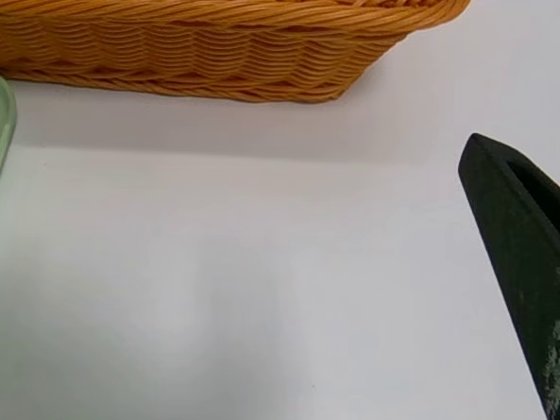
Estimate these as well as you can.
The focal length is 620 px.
The spot at (315, 387) sits 257 mm from the camera.
The distance between the lens and the orange basket @ (148, 27) is 269 mm.
The segment joining the spot at (126, 157) and the orange basket @ (148, 27) has a length of 72 mm.
The estimated depth of the spot at (326, 19) from the camera is 254 mm.
Between the spot at (422, 132) and the spot at (77, 401), the lens is nearest to the spot at (77, 401).
In camera coordinates, the spot at (126, 157) has a depth of 310 mm.
As far as I can tell, the spot at (196, 43) is 283 mm from the camera.
